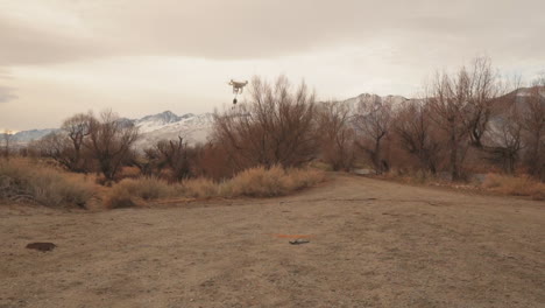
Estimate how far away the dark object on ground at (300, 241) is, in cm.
559.8
